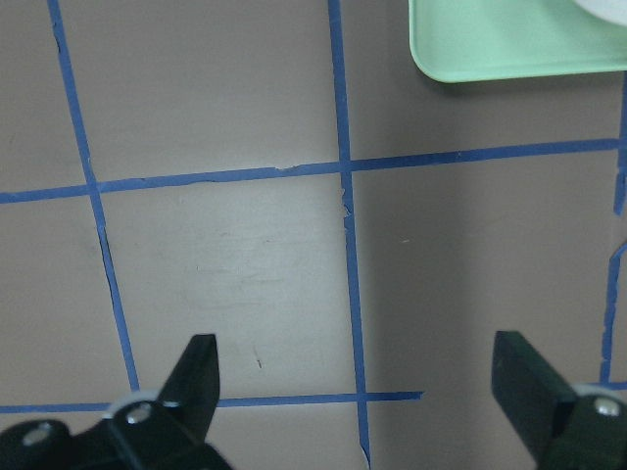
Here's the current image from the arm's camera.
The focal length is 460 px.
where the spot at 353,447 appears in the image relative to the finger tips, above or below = below
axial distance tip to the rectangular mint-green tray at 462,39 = 25.7 cm
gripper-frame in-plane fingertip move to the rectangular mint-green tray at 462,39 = right: 9.9 cm, up: 15.0 cm
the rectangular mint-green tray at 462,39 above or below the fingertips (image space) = above
